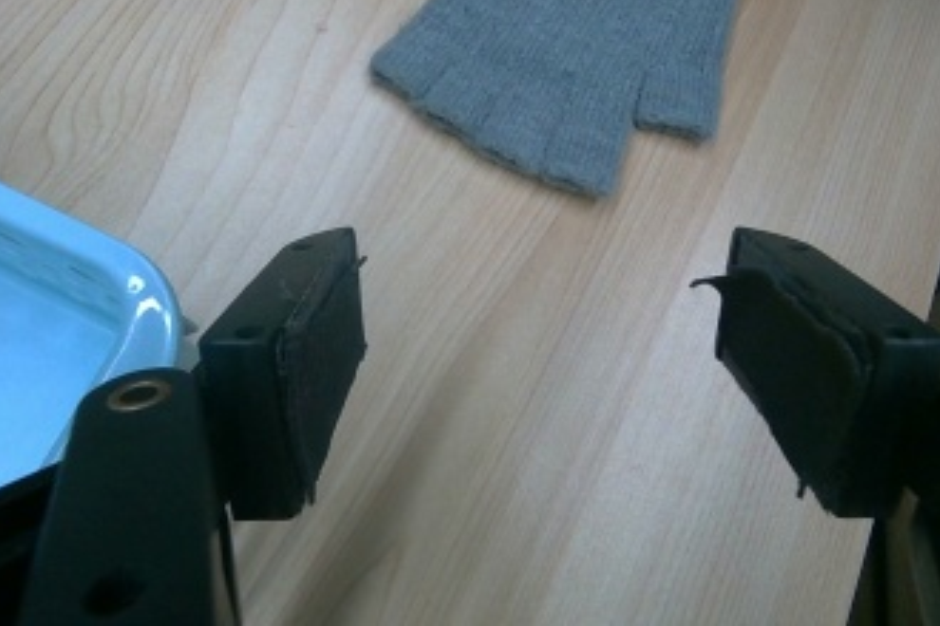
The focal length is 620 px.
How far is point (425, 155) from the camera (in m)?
0.207
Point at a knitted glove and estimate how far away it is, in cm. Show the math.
Position in the image: (562, 49)
Edges: (425, 6), (716, 107)
Span in pixels = √((716 - 425)² + (107 - 6)²) = 308 px
Real span ≈ 11.1 cm
Depth = focal length × real span / span in pixels = 620 × 11.1 / 308 = 22.3 cm
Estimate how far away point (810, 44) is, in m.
0.245
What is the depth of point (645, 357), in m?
0.195
